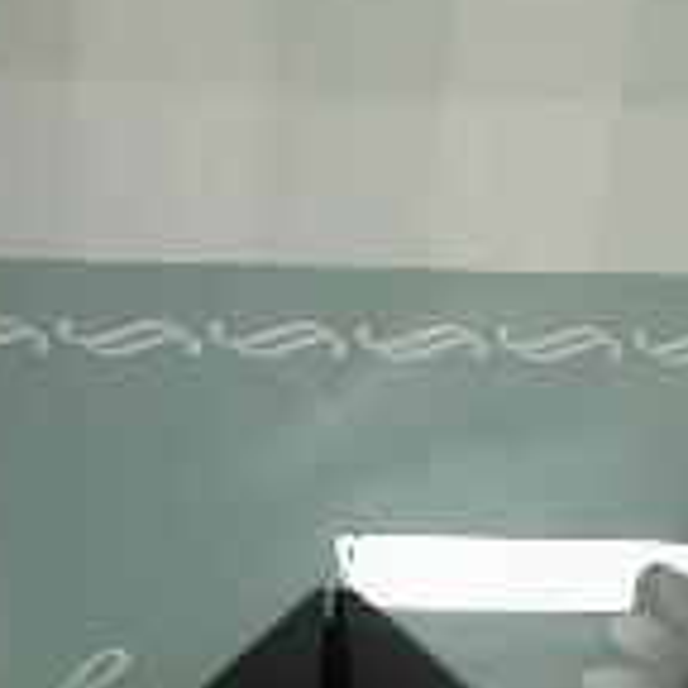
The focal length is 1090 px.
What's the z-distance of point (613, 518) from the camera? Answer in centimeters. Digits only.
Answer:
32
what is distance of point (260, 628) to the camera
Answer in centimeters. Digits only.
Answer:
32
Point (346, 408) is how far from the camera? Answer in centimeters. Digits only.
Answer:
29
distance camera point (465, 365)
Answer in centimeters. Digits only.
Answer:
29
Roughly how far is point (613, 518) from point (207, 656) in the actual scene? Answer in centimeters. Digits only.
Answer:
13
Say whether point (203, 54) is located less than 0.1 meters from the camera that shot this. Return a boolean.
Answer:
False
